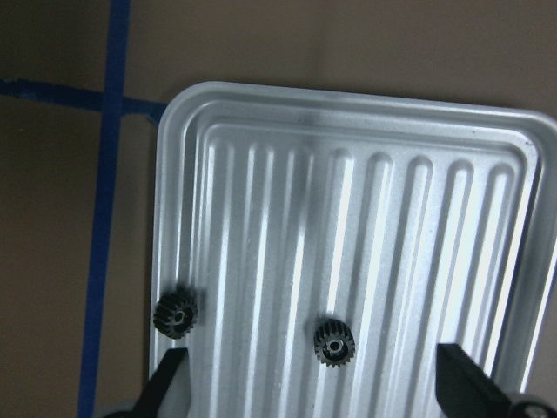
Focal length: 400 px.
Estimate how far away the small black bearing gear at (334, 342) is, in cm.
20.9
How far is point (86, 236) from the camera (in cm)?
22.2
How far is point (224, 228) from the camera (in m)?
0.216
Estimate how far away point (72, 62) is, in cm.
20.3
